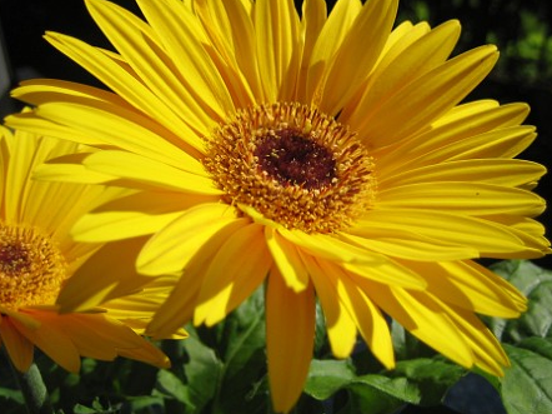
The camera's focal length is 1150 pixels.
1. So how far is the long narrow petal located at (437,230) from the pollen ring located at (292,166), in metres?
0.05 metres
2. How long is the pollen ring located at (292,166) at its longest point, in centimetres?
4 centimetres
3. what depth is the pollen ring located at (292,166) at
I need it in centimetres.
24 centimetres
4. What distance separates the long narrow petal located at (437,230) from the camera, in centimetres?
20 centimetres
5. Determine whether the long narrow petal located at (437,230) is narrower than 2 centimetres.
yes
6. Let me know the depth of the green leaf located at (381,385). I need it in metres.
0.22 metres
